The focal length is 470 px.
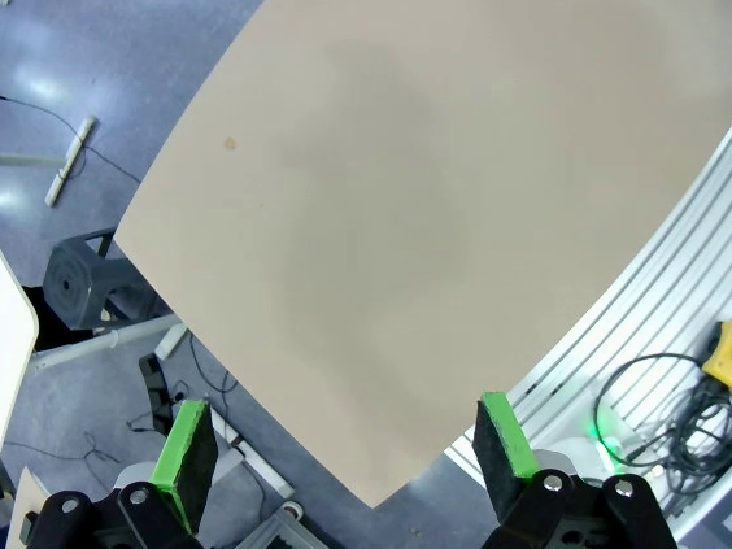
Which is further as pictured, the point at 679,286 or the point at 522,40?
the point at 679,286

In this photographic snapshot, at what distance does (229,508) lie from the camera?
1.784 meters

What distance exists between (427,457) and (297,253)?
1.050 feet

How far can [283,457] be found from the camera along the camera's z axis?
1.712 metres

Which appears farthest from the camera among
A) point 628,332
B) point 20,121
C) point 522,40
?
point 20,121

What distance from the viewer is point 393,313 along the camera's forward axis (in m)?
0.585

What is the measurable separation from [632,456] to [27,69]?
3021mm

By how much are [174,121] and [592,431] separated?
1.739 metres

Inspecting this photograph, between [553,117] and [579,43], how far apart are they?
10.4 centimetres

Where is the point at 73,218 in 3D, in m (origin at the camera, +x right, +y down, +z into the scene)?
(-1.373, -0.268, 1.914)

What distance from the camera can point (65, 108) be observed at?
1.886 metres

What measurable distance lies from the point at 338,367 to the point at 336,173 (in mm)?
253

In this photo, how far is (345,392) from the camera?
0.615 meters

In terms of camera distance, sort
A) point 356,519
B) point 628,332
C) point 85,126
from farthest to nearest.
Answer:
point 85,126 → point 356,519 → point 628,332

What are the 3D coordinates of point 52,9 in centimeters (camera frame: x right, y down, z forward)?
(-170.4, -147.5, 188.5)

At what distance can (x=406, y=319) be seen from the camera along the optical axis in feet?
1.908

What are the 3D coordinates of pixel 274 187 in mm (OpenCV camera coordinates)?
(-122, -117, 616)

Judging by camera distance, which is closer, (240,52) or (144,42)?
(240,52)

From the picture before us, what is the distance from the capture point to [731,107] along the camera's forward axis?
431 mm

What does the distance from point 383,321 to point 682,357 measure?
46.5 centimetres

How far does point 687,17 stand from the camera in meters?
0.433

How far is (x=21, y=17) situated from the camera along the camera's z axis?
1.981 m

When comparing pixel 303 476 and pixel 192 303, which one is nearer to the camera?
pixel 192 303
